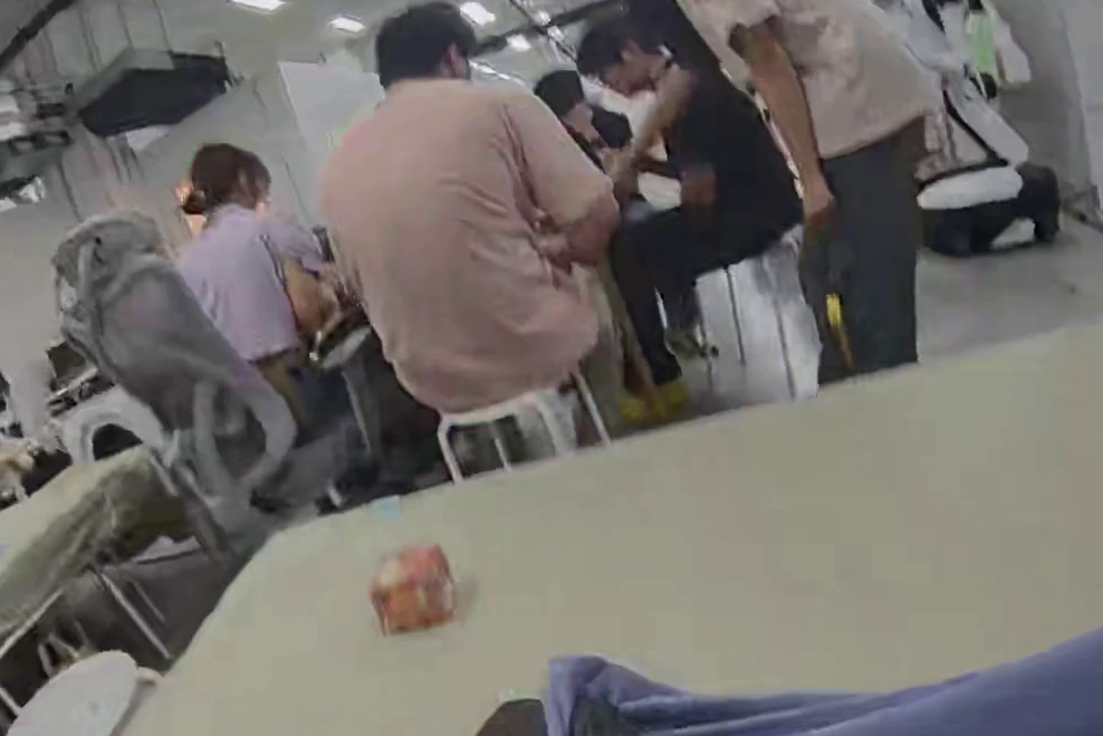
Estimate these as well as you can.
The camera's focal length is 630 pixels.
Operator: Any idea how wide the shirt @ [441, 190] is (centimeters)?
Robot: 52.8 cm
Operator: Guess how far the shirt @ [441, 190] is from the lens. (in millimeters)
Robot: 1075 mm
